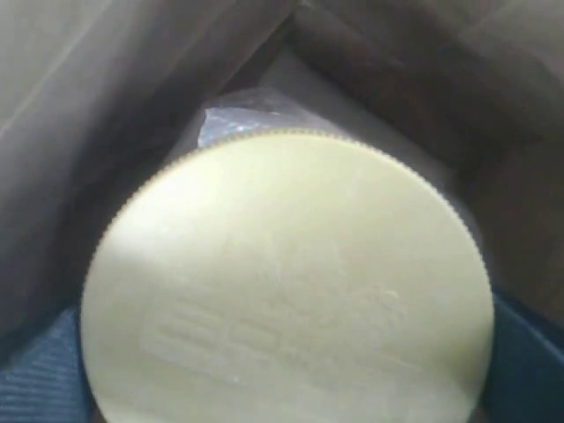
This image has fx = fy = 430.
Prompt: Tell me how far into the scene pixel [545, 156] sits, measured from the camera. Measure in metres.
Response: Around 0.192 metres

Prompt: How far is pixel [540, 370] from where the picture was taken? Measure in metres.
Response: Around 0.070 metres

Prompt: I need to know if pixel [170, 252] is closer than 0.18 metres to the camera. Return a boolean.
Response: True

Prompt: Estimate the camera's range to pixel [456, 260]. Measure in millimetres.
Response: Around 75 millimetres

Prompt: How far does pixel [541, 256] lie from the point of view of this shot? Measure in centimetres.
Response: Around 17.0 centimetres

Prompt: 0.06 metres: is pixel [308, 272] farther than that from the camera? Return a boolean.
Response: True

